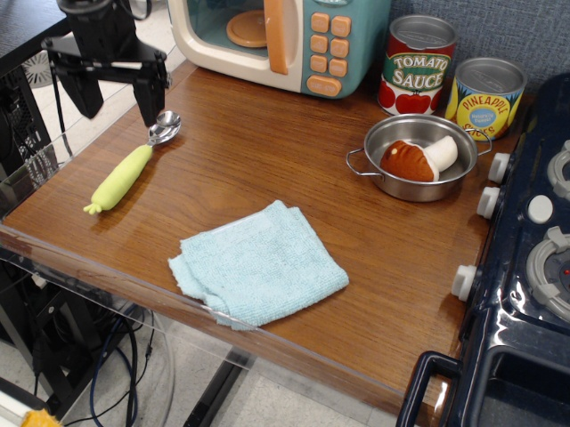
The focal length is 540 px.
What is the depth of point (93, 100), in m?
0.47
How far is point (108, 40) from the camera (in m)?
0.41
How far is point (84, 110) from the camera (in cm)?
46.4
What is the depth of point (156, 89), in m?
0.44
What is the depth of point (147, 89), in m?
0.43
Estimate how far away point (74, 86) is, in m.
0.44
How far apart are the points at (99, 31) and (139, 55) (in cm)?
3.4
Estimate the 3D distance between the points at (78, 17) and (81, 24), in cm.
0.6
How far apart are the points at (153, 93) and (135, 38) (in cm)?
4.6
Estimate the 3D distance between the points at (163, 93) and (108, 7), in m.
0.09
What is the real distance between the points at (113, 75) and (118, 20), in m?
0.04
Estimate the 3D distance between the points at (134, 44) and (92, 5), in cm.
5.2
